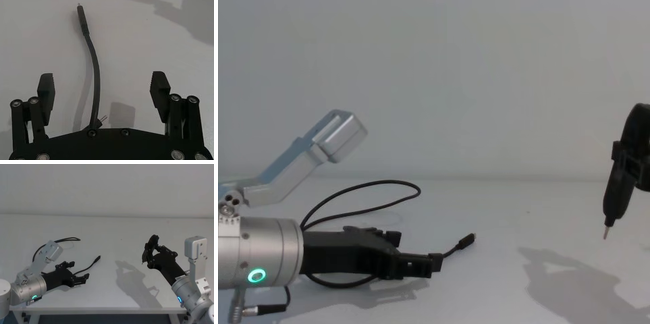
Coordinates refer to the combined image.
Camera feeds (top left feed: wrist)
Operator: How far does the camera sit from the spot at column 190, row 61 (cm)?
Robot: 23.5 centimeters.
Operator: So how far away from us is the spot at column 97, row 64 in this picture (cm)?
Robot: 22.5 centimeters.
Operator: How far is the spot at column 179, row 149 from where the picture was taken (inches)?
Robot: 4.1 inches.
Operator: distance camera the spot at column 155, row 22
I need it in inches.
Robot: 10.4 inches.
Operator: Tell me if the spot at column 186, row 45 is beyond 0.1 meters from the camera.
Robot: Yes.
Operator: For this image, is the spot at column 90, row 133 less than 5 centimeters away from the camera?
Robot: No.
